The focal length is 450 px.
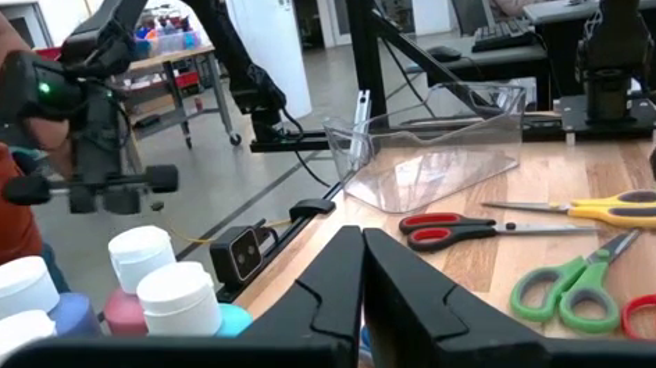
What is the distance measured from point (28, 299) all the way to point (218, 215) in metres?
2.355

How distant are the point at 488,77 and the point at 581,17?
248 mm

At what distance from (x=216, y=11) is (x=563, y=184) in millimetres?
595

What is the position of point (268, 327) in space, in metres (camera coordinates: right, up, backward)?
(-0.008, -0.019, -0.061)

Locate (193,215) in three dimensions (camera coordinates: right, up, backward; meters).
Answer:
(-0.764, -0.180, -2.564)

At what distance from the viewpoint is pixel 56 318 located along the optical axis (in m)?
0.209

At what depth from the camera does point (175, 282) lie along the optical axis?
18.3 cm

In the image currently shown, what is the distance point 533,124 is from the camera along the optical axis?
0.735m

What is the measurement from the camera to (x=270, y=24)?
15.213 ft

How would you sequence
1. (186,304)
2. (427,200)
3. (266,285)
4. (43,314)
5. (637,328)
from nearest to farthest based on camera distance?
(186,304) < (43,314) < (637,328) < (266,285) < (427,200)

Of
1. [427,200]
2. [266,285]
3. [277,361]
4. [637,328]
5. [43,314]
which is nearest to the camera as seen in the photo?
[277,361]

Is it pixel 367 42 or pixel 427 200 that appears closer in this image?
pixel 427 200

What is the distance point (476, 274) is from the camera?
427 mm

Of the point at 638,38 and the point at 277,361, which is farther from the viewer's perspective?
the point at 638,38

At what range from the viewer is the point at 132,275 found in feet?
0.671

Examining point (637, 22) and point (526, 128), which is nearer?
point (637, 22)

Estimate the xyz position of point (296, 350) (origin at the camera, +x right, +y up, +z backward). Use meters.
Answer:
(-0.002, -0.013, -0.035)

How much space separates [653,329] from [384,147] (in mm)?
339

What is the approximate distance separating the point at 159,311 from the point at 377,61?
0.681 metres

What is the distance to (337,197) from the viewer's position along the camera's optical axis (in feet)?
2.162

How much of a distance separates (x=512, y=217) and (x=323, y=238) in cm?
21.8

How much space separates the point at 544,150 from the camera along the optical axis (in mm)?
683

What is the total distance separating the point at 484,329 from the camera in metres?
0.060
